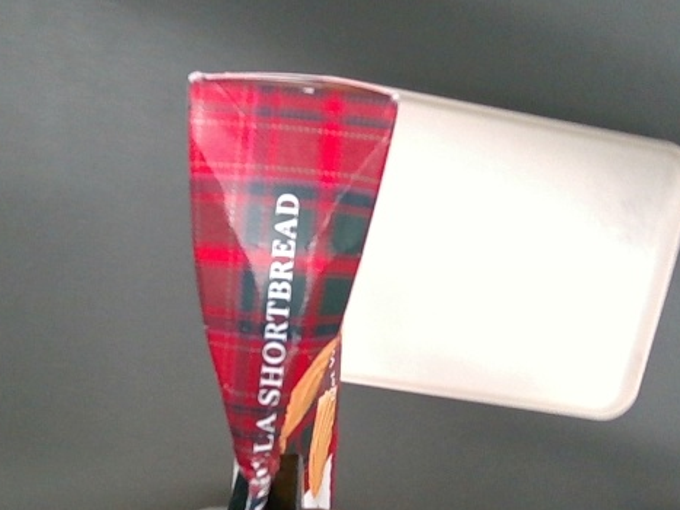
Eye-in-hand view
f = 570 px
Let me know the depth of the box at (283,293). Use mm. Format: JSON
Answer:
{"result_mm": 107}
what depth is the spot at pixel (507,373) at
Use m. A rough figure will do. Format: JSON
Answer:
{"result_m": 0.55}
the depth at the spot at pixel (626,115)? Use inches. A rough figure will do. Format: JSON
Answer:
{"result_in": 21}
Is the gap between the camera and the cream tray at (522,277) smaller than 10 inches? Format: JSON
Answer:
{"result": false}
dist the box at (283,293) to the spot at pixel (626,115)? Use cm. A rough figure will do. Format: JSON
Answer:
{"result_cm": 52}
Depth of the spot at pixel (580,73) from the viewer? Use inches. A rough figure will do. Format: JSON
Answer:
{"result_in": 21}
